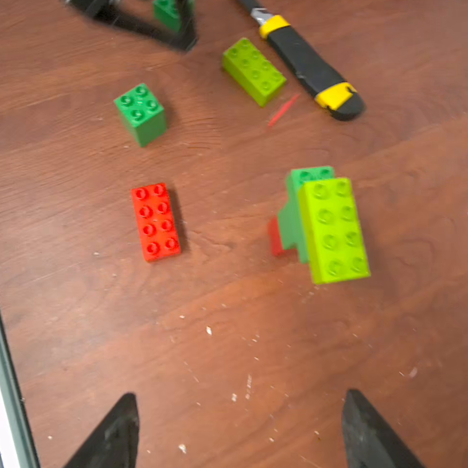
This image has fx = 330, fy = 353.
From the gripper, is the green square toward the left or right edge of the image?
left
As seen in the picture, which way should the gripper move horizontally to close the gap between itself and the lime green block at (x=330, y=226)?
right
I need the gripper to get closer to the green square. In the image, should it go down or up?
up
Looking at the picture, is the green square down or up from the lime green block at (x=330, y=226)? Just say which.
up
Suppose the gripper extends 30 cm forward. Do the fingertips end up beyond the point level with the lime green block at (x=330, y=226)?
Yes.
